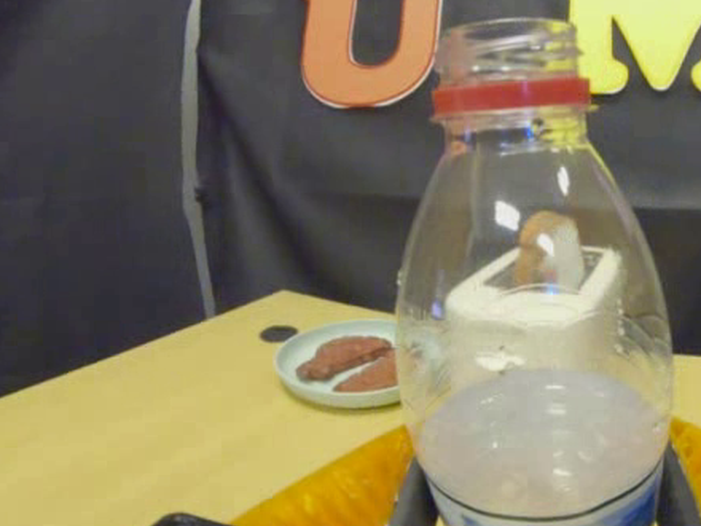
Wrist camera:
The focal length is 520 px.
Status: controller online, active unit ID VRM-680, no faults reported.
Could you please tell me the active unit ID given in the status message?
The active unit ID is VRM-680.
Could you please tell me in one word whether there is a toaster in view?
Yes
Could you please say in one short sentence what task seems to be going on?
The gripper seems to be picking up or moving an open bottle at the table.
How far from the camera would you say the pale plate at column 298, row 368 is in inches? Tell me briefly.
The camera sees the pale plate at column 298, row 368 at a depth of 23.9 in.
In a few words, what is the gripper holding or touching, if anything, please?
A clear plastic bottle
